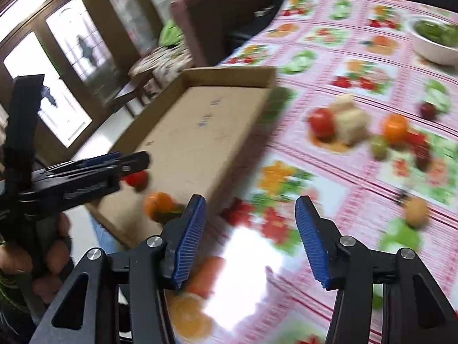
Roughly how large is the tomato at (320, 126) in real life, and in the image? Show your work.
Physical size ≈ 3.6 cm
Edges: (318, 107), (322, 138)
Size in the image = √((322 − 318)² + (138 − 107)²) = 31 px
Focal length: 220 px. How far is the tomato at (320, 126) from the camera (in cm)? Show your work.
Distance from the camera = focal length × physical size ÷ size in the image = 220 × 3.6 ÷ 31 = 25.5 cm
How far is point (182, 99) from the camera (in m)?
0.389
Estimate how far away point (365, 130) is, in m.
0.219
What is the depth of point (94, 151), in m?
2.158
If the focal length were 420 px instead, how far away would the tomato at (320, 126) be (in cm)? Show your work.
Distance from the camera = focal length × physical size ÷ size in the image = 420 × 3.6 ÷ 31 = 48.8 cm
